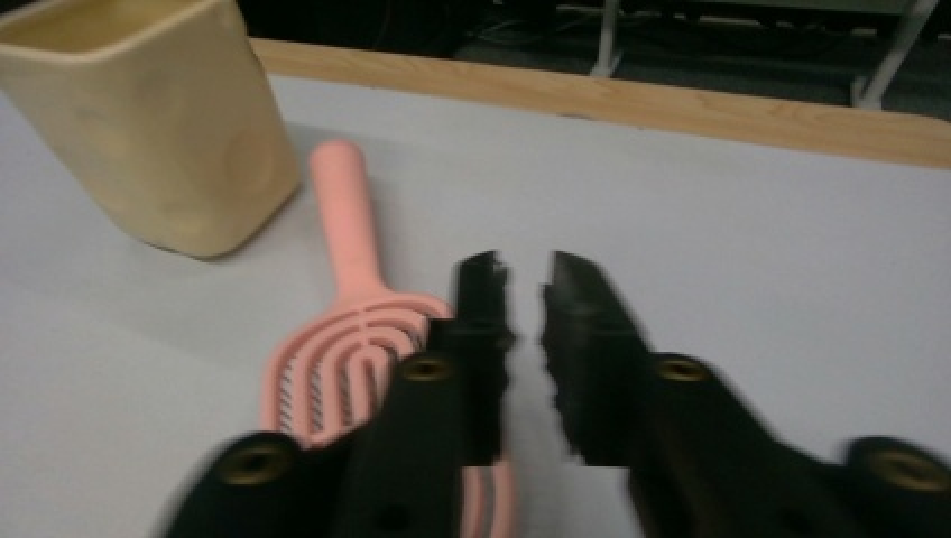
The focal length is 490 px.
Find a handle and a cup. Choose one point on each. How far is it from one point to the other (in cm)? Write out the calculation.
Handle: pixel (337, 169), depth ≈ 24.9 cm
Cup: pixel (133, 81), depth ≈ 18.6 cm
Difference across the image ≈ 6.5 cm
Depth difference = 24.9 - 18.6 = 6.3 cm
Straight-line distance = sqrt(difference across the image^2 + depth difference^2) = sqrt(6.5^2 + 6.3^2) = 9.1 cm
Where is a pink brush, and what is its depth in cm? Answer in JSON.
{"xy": [330, 364], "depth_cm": 17.6}
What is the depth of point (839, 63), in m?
1.543
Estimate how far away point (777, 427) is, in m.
0.178
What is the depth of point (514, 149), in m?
0.308
